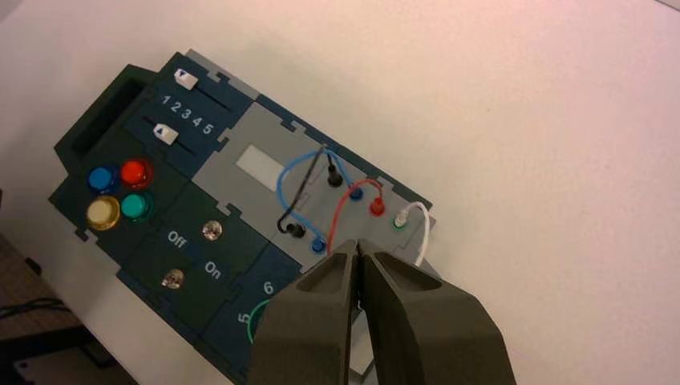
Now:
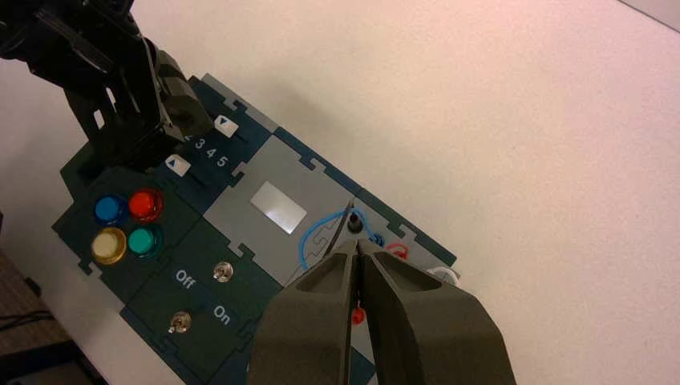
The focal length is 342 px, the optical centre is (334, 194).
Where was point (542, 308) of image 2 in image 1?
[521, 258]
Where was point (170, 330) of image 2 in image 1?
[164, 286]
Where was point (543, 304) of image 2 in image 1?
[522, 254]
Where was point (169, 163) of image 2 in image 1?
[157, 131]
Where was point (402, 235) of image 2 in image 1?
[379, 186]
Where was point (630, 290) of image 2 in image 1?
[603, 236]
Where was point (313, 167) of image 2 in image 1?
[294, 129]
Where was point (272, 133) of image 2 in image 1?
[254, 100]
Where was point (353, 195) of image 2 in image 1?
[332, 151]
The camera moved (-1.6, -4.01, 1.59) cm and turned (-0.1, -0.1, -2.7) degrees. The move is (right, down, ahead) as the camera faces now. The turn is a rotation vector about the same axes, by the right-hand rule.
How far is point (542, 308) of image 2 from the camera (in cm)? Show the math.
Match in image 1: (521, 258)
Lens distortion: small
With the camera's turn undone = (521, 258) rotated by (0.1, 0.1, 2.7) degrees = (518, 266)
Parallax in y = 266 - 308 = -42 px
Pixels from centre = 266 - 194 = 72 px
Depth = (focal length * move down - pixels from centre * move ahead) / parallax = (342 * (-4.01) - 72 * 1.59) / (-42) = (-1371.42 - 114.48) / (-42) = -1485.9 / (-42) = 35.4 cm
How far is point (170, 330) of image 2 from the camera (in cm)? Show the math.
Match in image 1: (164, 286)
Lens distortion: small
With the camera's turn undone = (164, 286) rotated by (0.1, 0.1, 2.7) degrees = (161, 277)
Parallax in y = 277 - 330 = -53 px
Pixels from centre = 277 - 194 = 83 px
Depth = (focal length * move down - pixels from centre * move ahead) / parallax = (342 * (-4.01) - 83 * 1.59) / (-53) = (-1371.42 - 131.97) / (-53) = -1503.39 / (-53) = 28.4 cm
